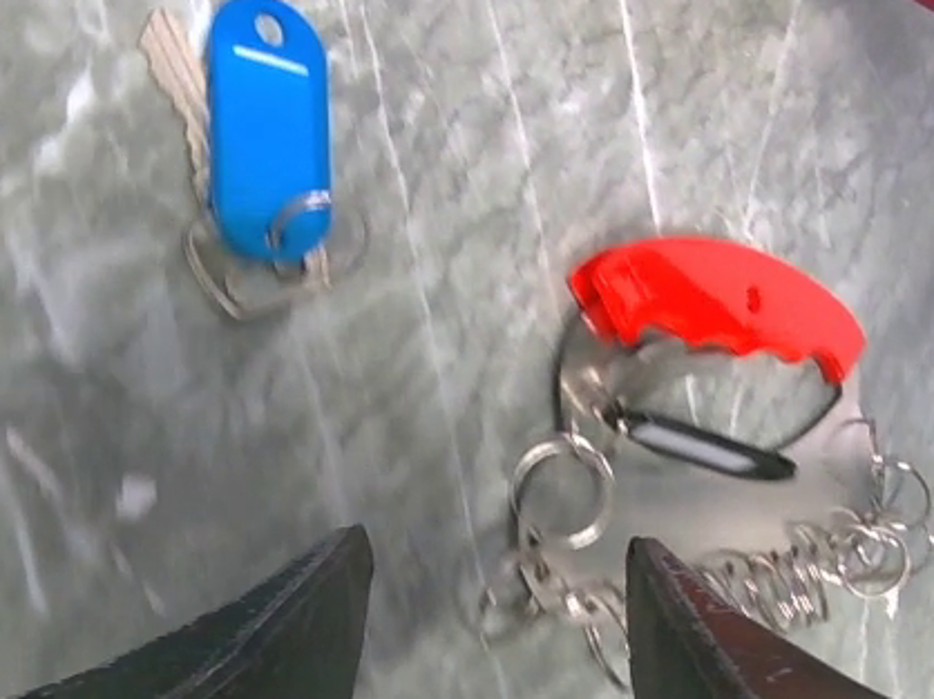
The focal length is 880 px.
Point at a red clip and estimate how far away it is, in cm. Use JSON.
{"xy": [718, 293], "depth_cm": 22.4}
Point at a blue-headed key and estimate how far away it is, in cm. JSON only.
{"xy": [271, 166], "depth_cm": 15.5}
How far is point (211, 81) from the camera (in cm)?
15.2
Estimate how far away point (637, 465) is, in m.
0.22
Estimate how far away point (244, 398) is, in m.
0.16
